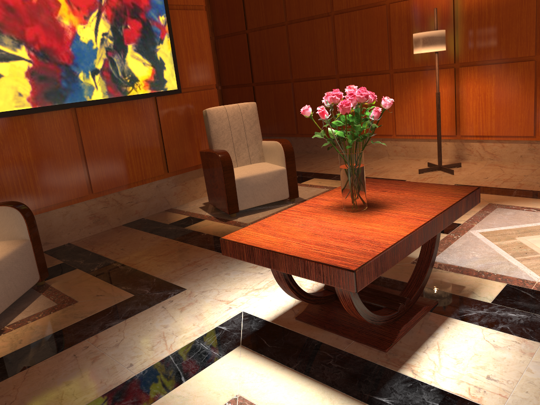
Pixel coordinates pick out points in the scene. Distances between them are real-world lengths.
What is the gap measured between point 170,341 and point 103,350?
33 cm

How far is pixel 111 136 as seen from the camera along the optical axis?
13.8 feet

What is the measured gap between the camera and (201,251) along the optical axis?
3476 millimetres

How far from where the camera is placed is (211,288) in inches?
112

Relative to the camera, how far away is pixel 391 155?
6023 mm

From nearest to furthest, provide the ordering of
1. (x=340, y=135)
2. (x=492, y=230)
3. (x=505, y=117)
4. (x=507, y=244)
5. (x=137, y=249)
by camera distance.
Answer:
(x=340, y=135), (x=507, y=244), (x=492, y=230), (x=137, y=249), (x=505, y=117)

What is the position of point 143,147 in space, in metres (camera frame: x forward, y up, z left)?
(4.44, 0.34, 1.21)

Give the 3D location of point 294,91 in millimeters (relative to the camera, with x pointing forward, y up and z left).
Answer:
(6804, 1344, -357)

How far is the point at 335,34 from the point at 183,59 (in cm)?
235

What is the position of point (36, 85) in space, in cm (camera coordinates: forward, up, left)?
(365, 77, 182)

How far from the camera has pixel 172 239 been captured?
3822 mm

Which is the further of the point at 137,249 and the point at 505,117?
the point at 505,117

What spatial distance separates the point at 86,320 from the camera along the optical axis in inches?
103

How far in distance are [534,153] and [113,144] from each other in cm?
422

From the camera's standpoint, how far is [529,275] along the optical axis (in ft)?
8.36

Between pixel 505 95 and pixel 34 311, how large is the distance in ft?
15.4

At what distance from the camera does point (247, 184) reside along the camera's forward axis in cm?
419

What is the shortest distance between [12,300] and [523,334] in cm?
277

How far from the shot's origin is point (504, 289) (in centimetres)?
243

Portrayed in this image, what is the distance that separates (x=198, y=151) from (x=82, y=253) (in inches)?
65.8

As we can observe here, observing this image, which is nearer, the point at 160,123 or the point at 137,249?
the point at 137,249

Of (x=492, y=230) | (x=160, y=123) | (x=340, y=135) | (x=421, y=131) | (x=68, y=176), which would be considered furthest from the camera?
(x=421, y=131)

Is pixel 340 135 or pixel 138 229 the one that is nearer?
pixel 340 135
